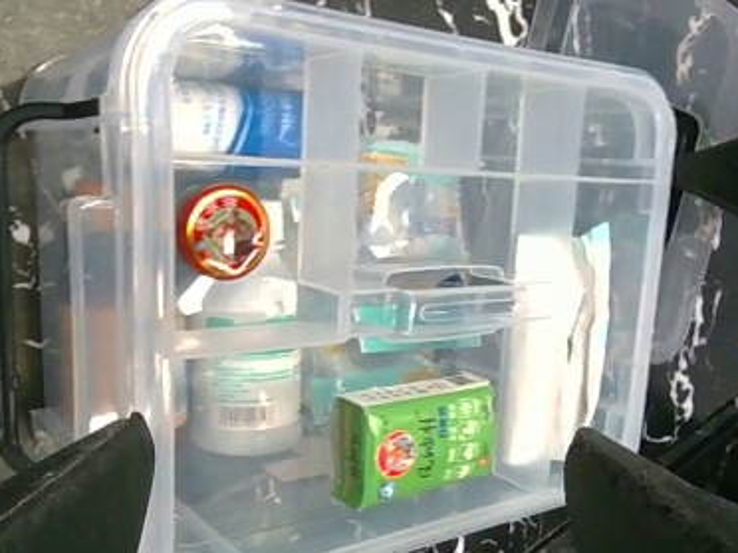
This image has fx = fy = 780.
Q1. If this photo were printed mirror-reversed across a two-page spread, which page would the white bottle @ column 246, row 397 be on, right or left?
A1. right

Q2. Suppose the green packet @ column 409, row 441 is moved to where the white bottle @ column 246, row 397 now sits. Which way does it go in the image, left or right?
A2. left

